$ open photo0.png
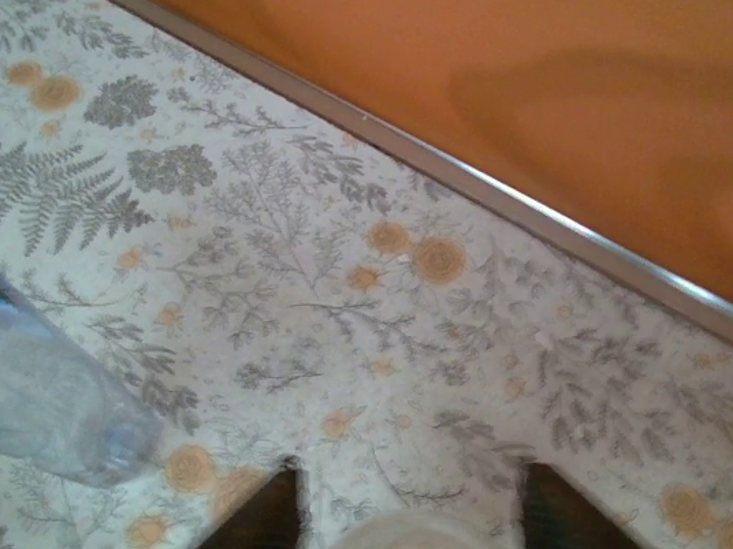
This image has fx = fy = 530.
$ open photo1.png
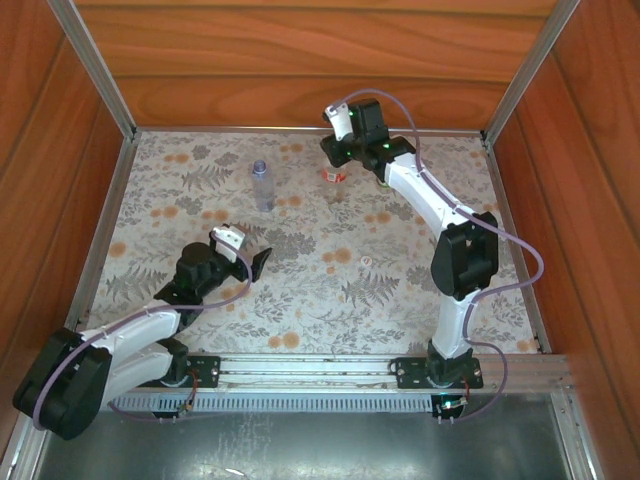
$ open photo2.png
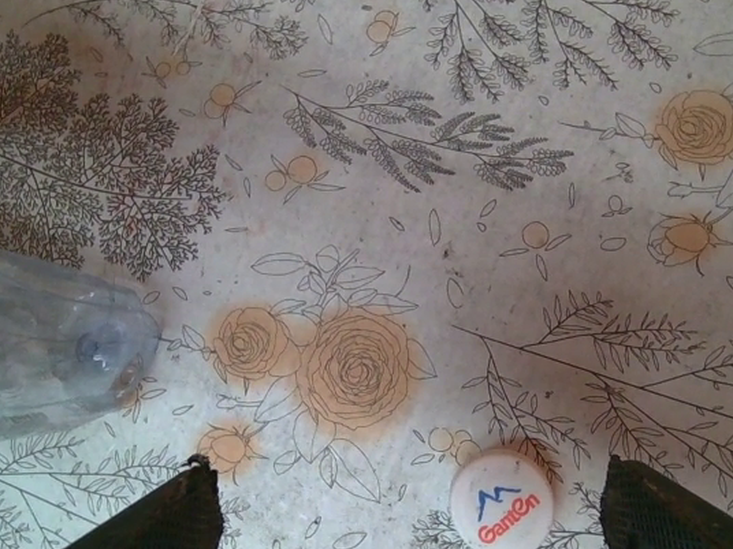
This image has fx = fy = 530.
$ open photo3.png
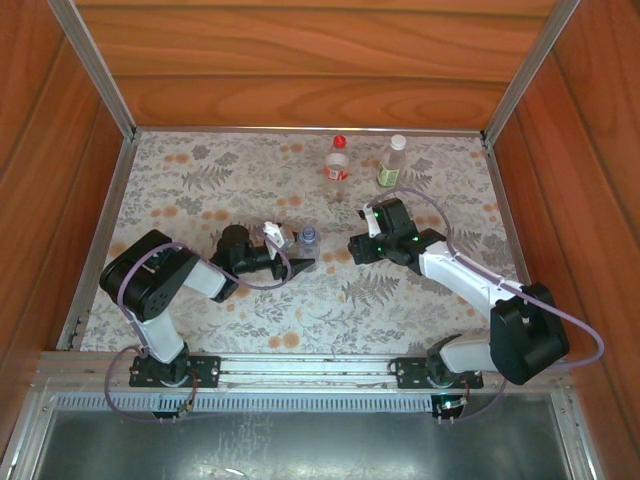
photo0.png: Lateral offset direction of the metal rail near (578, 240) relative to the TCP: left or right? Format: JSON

{"answer": "right"}

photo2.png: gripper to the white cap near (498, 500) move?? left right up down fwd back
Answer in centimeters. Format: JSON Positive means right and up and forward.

{"right_cm": 2.7, "up_cm": -5.1, "forward_cm": 4.7}

